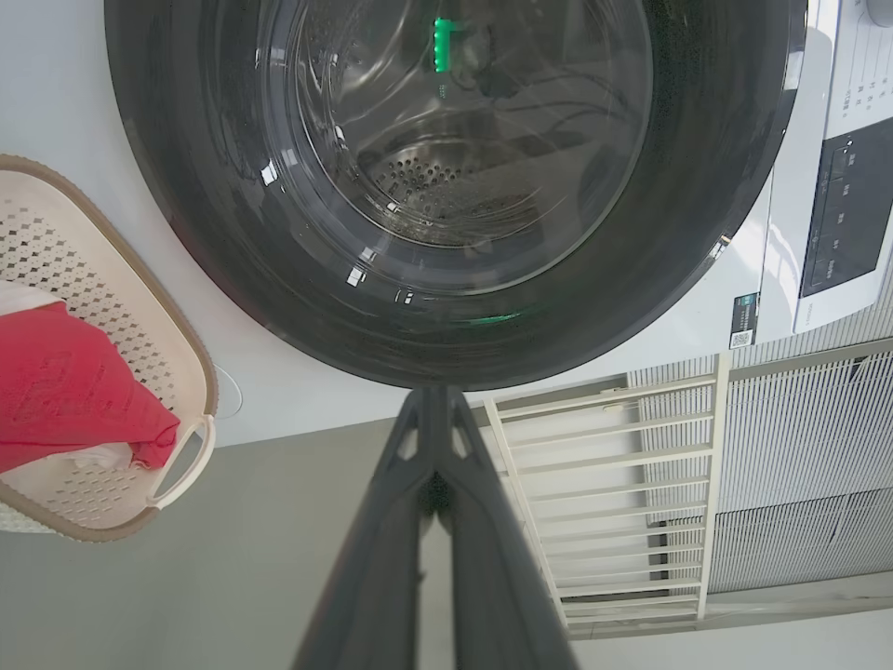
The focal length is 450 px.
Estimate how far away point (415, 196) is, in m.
0.44
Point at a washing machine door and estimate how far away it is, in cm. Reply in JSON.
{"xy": [210, 233], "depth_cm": 39.6}
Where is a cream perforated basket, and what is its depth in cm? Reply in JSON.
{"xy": [90, 278], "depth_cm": 45.2}
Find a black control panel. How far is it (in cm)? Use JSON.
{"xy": [851, 195], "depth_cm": 39.2}
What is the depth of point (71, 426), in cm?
38.7
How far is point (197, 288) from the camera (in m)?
0.48
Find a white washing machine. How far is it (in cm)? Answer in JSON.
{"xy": [23, 84], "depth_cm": 36.6}
